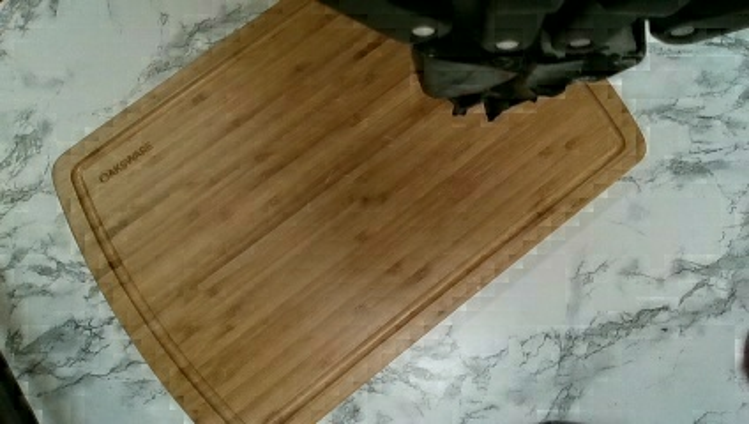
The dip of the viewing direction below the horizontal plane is 77°.
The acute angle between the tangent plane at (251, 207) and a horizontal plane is 2°.
